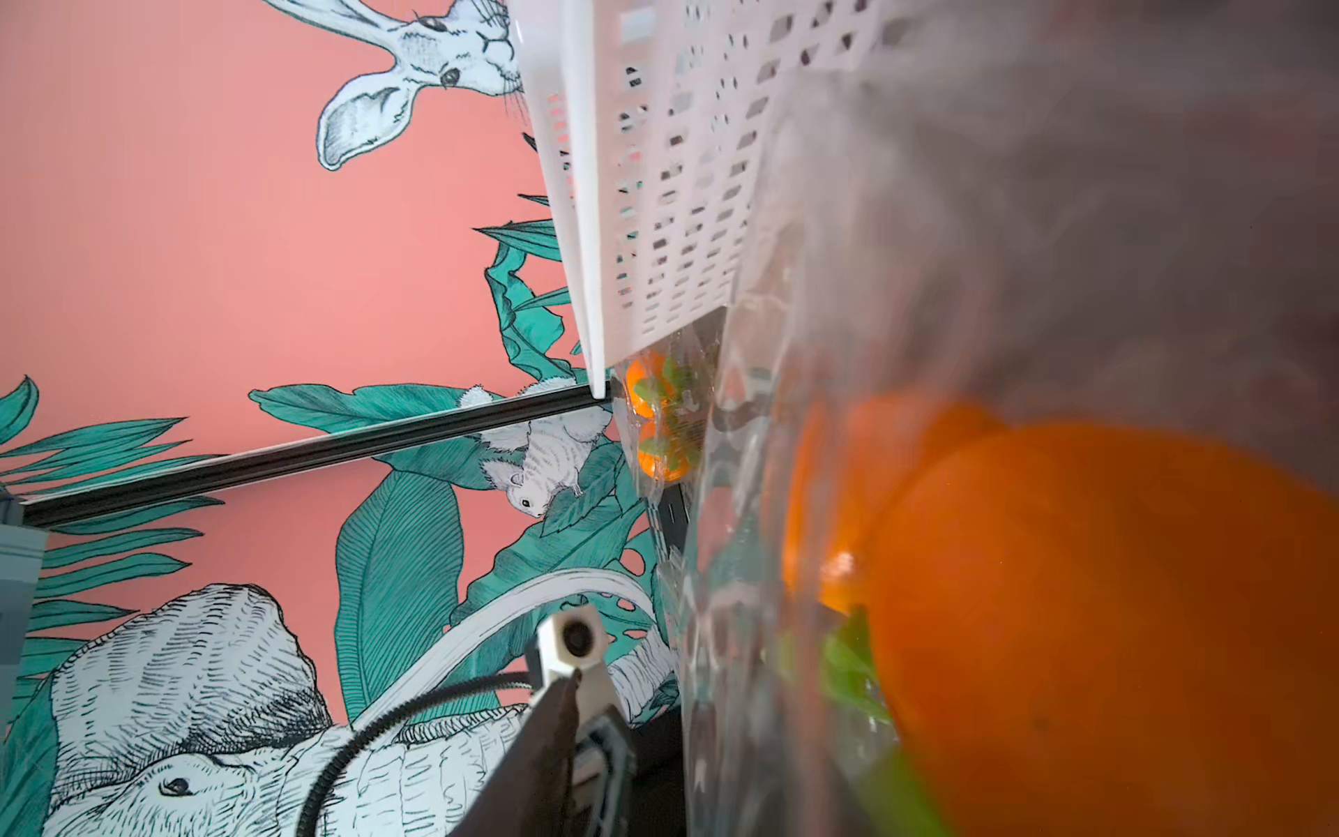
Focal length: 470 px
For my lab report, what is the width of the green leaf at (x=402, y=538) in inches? 7.0
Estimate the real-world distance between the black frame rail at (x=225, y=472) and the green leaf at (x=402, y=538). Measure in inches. 11.9
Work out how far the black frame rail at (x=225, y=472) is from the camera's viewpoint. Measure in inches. 29.7
